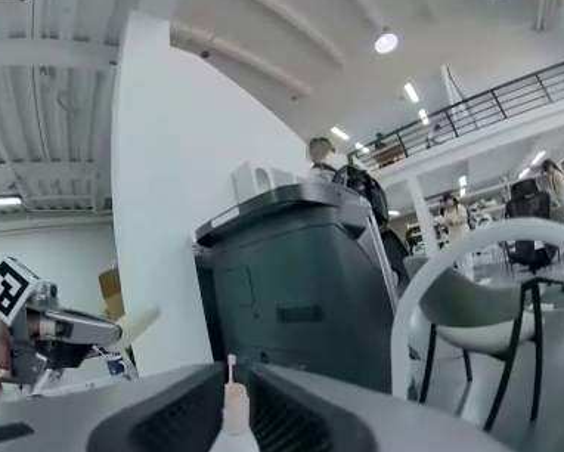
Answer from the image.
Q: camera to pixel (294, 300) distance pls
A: Somewhere near 550 mm.
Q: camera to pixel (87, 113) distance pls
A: Somewhere near 1532 mm.
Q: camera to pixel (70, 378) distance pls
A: Somewhere near 633 mm.
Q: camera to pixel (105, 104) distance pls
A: Somewhere near 1355 mm.
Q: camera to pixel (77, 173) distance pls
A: Somewhere near 2052 mm.
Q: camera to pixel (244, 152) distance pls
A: Somewhere near 2365 mm.
